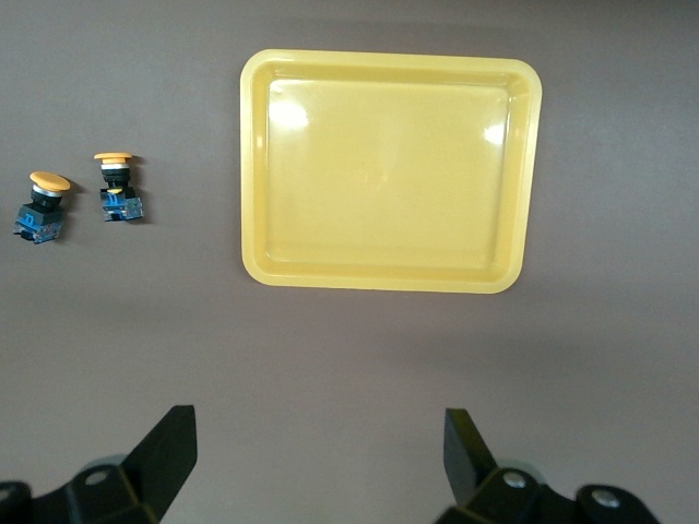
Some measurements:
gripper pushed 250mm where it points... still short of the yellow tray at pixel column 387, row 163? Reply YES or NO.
YES.

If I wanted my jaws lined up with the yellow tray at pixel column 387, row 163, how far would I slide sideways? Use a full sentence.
The horizontal offset in the image from the tool tip to the yellow tray at pixel column 387, row 163 is 0.056m right.

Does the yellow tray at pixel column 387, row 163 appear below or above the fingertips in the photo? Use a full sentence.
In the photo, the yellow tray at pixel column 387, row 163 is above the fingertips.

